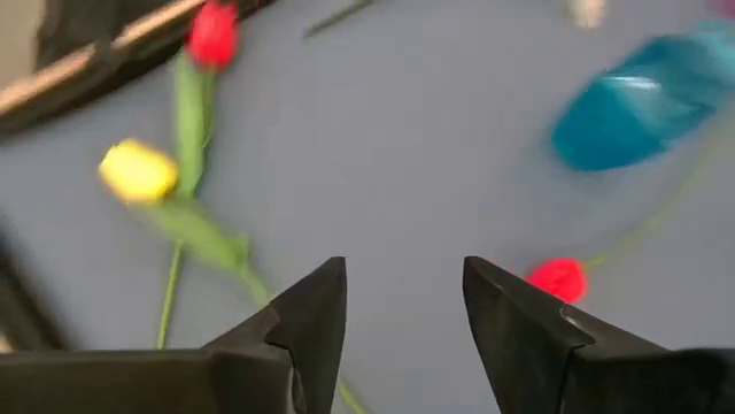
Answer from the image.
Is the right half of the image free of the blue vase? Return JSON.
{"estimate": "no"}
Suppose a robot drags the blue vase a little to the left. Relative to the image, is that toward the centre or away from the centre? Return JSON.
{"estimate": "toward the centre"}
